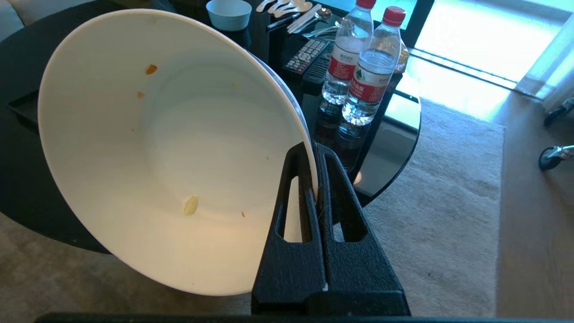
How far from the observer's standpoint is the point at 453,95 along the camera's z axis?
1.504 metres

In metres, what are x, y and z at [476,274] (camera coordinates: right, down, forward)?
(0.564, 0.333, 0.857)

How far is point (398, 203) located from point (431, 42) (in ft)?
4.392

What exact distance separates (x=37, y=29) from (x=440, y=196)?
128.0cm

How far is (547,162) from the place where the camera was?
3.853ft

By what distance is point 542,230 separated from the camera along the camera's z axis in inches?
39.12

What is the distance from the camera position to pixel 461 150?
1.223 m

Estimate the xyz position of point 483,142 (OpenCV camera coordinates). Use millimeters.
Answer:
(869, -95, 1273)

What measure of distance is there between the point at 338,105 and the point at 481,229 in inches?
29.47

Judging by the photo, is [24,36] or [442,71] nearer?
[24,36]

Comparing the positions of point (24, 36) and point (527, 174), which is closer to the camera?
point (24, 36)

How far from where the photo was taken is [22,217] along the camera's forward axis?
370 mm

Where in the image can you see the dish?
[179, 148]

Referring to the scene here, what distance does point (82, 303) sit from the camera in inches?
27.55

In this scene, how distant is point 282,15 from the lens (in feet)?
2.878

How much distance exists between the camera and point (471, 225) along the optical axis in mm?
974

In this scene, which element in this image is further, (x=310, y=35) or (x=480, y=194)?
(x=480, y=194)

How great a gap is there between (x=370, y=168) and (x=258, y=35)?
1.659 ft
